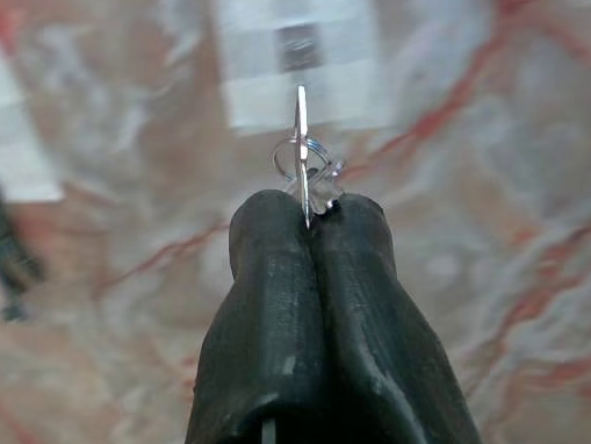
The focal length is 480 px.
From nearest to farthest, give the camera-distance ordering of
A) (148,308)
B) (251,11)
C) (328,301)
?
(328,301) → (251,11) → (148,308)

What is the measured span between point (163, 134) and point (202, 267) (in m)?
0.099

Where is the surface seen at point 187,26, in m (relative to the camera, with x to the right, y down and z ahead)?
(-0.060, -0.108, 0.251)

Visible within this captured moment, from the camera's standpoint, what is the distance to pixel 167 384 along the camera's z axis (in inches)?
14.73

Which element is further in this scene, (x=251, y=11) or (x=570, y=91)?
(x=570, y=91)

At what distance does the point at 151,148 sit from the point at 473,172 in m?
0.209

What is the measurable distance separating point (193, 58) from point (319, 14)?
0.247 feet

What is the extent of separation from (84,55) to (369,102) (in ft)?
0.550

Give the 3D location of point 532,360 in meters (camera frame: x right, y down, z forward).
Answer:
(0.199, 0.117, 0.406)

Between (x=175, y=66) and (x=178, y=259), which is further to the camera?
(x=178, y=259)

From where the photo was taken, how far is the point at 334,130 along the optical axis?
29.0 centimetres

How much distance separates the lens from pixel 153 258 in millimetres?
318

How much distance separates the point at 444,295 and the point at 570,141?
0.452ft

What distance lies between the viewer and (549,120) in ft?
0.994

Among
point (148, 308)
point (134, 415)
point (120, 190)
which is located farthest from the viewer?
point (134, 415)

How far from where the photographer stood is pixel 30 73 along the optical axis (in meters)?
0.252

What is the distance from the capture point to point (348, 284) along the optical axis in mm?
68

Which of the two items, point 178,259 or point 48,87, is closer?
point 48,87

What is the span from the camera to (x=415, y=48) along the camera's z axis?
0.890ft

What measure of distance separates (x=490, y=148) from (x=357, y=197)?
24.2 centimetres

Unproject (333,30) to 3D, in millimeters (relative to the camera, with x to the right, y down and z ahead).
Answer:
(21, -108, 262)

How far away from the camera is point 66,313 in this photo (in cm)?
33.1

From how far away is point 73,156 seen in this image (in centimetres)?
27.7
